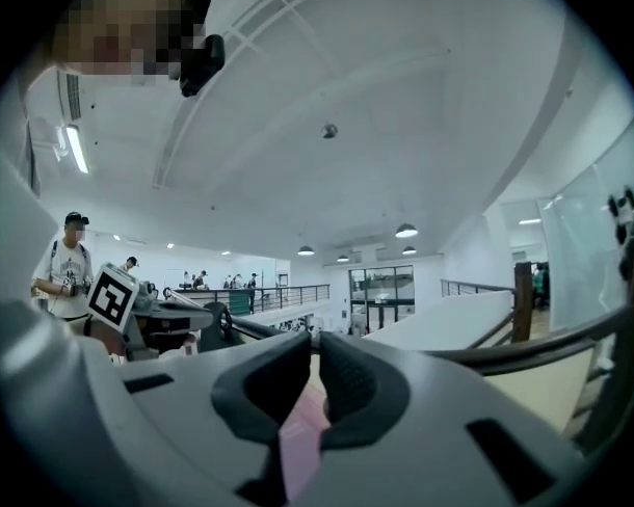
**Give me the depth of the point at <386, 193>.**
3.71 metres

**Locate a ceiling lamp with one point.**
<403, 231>

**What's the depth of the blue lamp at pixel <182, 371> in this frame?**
I'd need a view that shows the blue lamp, and this one doesn't.

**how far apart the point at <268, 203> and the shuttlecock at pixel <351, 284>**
I'd need a view that shows the shuttlecock, and this one doesn't.

